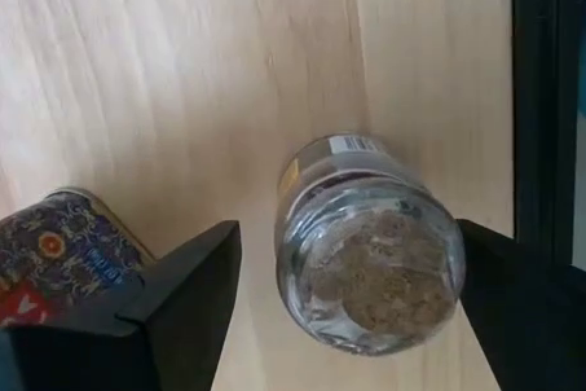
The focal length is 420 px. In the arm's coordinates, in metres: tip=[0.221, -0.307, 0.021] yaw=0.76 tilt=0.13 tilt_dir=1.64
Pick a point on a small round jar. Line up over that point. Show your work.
Small round jar: pixel (369, 262)
Going straight down, the gripper lands at: (339, 243)
Offset right in the picture ≈ 0.001 m
Offset up in the picture ≈ 0.007 m, ignoring height (the point only appears below the landing spot because of the viewpoint)
Picture right, in the arm's axes = (cos(yaw), sin(yaw)) = (cos(0.76), sin(0.76)) = (0.725, 0.689)
Picture up, in the arm's axes = (-sin(yaw), cos(yaw)) = (-0.689, 0.725)
Move = offset right × picture right + offset up × picture up = 0.001 × (0.725, 0.689) + 0.007 × (-0.689, 0.725) = (-0.004, 0.006) m
Goal = tip + move = (0.221, -0.307) + (-0.004, 0.006) = (0.217, -0.301) m
Distance to move = √((-0.004)² + 0.006²) = 0.007 m
Lined up to begin with (within 0.02 m)? 0.007 < 0.02, so yes
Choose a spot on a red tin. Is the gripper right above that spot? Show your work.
Red tin: pixel (13, 272)
Going straight down, the gripper lands at: (339, 243)
Offset right in the picture ≈ -0.077 m
Offset up in the picture ≈ -0.001 m
Picture right, in the arm's axes = (cos(yaw), sin(yaw)) = (cos(0.76), sin(0.76)) = (0.725, 0.689)
Picture up, in the arm's axes = (-sin(yaw), cos(yaw)) = (-0.689, 0.725)
Move = offset right × picture right + offset up × picture up = -0.077 × (0.725, 0.689) + (-0.001) × (-0.689, 0.725) = (-0.055, -0.054) m
Goal = tip + move = (0.221, -0.307) + (-0.055, -0.054) = (0.166, -0.361) m
Distance to move = √((-0.055)² + (-0.054)²) = 0.077 m
Lined up (within 0.02 m)? 0.077 ≥ 0.02, so no
